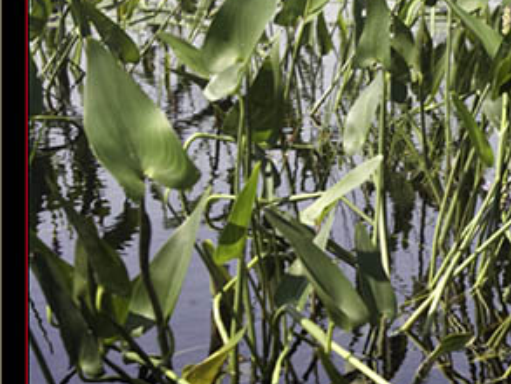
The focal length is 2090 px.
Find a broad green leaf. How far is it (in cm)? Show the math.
Location: (129, 130)
Endpoints: (86, 41), (170, 187)
Size in the image = sqrt((170 - 86)^2 + (187 - 41)^2) = 168 px
Physical size: about 16.0 cm
Depth = focal length * physical size / size in the image = 2090 * 16.0 / 168 = 199.0 cm
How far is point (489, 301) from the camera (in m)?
2.641
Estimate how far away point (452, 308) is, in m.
2.620
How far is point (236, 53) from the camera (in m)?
2.105
